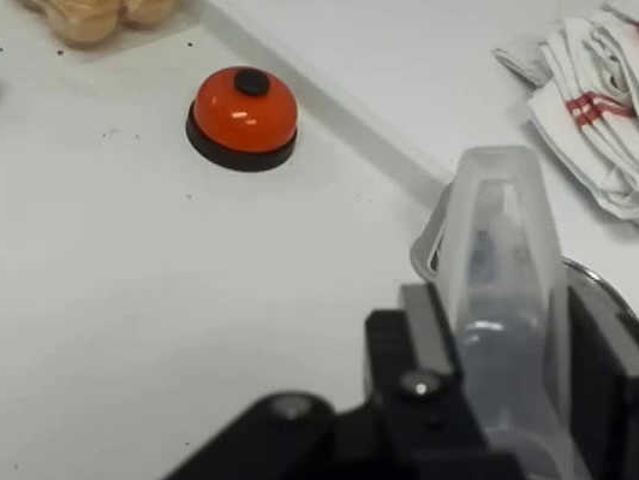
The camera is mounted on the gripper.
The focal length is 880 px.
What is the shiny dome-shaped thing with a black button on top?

It looks like a call bell that you press to ring.

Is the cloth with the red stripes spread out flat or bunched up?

Folded and bunched up

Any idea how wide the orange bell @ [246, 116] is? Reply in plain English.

6.5 centimetres

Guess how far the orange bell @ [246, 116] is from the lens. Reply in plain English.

52.3 centimetres or so.

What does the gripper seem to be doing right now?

Holding a translucent plastic object

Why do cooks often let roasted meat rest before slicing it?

Resting helps the meat hold on to more of its juices when it is cut.

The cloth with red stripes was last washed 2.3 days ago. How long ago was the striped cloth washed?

2.3 days ago

